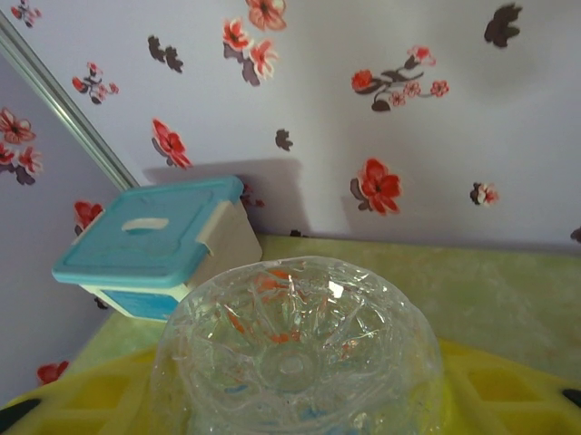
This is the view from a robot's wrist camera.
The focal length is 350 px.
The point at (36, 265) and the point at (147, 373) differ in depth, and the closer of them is the point at (147, 373).
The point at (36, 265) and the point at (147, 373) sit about 0.813 m from each other.
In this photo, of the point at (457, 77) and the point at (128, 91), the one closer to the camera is the point at (457, 77).
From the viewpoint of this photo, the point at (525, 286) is 0.492 m away.
